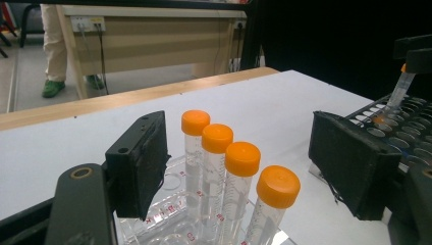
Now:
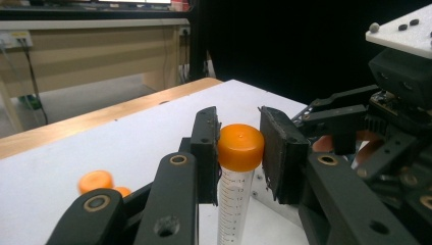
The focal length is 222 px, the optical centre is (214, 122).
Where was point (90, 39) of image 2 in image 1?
[152, 27]
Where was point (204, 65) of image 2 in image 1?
[256, 60]
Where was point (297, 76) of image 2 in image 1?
[359, 75]
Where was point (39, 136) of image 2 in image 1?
[115, 100]
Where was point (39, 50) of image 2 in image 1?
[110, 35]
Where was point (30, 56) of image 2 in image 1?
[102, 40]
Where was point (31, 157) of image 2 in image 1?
[111, 114]
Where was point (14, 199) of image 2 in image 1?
[101, 144]
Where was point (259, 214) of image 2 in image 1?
[325, 194]
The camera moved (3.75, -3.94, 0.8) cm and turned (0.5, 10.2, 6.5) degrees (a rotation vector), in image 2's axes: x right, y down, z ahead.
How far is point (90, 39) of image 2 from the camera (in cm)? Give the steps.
Match in image 1: (152, 27)
Lens distortion: small
Corrected for the turn = (152, 27) rotated by (-0.5, -10.2, -6.5) degrees = (96, 33)
Parallax in x = 96 - 90 = 6 px, too small to triangulate
Estimated depth ≈ 137.1 cm
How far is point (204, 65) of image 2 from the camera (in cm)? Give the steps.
Match in image 1: (256, 60)
Lens distortion: small
Corrected for the turn = (256, 60) rotated by (-0.5, -10.2, -6.5) degrees = (209, 61)
Parallax in x = 209 - 204 = 5 px, too small to triangulate
Estimated depth ≈ 165.5 cm
